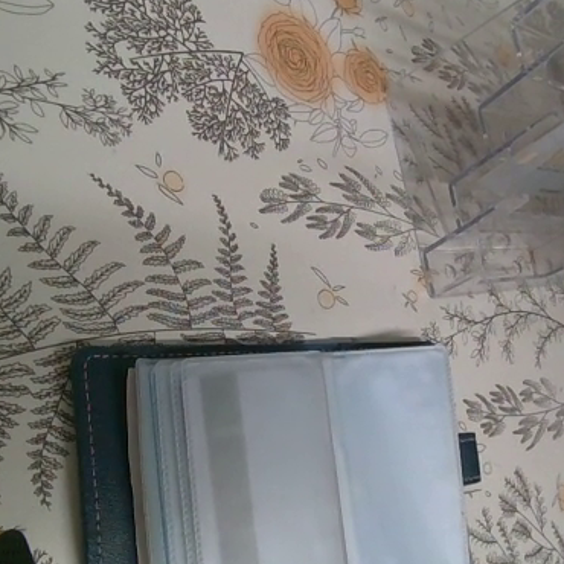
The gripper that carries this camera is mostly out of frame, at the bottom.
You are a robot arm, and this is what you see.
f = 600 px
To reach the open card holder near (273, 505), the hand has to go left.
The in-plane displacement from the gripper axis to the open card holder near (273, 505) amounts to 1.3 cm left and 5.7 cm down.
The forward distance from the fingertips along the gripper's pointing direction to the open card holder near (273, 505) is 7.6 cm.
